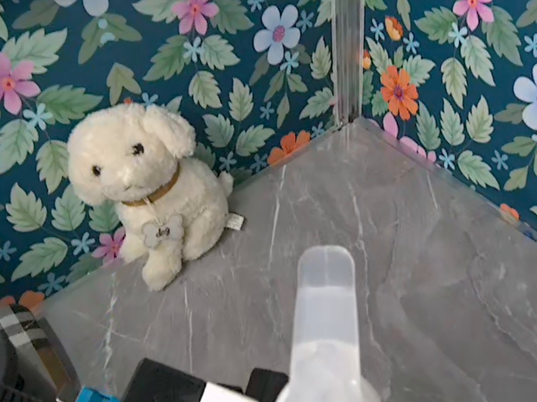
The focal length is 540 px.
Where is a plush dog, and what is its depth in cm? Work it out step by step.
Pixel: (138, 167)
Edges: (93, 113), (204, 253)
Size in pixels = sqrt((204 - 93)^2 + (253 - 113)^2) = 179 px
Physical size ≈ 22.5 cm
Distance = focal length * physical size / size in pixels = 540 * 22.5 / 179 = 67.9 cm
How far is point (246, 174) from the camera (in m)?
0.938
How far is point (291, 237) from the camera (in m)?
0.794
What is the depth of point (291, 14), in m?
0.834
